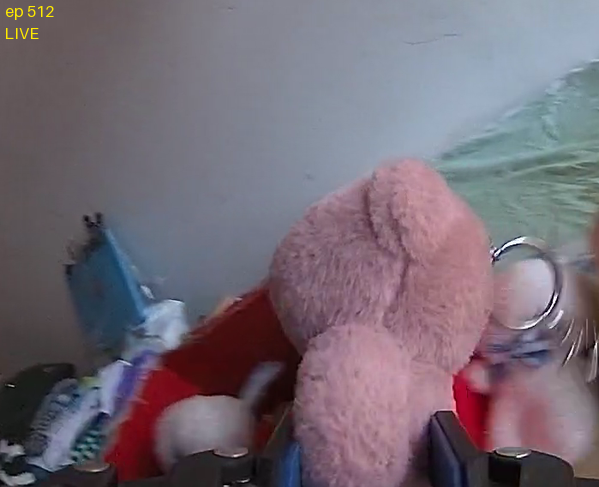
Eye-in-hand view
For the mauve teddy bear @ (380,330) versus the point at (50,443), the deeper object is the point at (50,443).
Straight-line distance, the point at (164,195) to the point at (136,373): 30 centimeters.
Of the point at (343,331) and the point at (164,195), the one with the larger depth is the point at (164,195).
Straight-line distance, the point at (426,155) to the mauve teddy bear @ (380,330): 69 centimeters.
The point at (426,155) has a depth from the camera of 81 centimeters.
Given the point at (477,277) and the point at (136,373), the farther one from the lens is the point at (136,373).
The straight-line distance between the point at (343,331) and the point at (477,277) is 4 centimeters.
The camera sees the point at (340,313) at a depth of 15 centimeters.
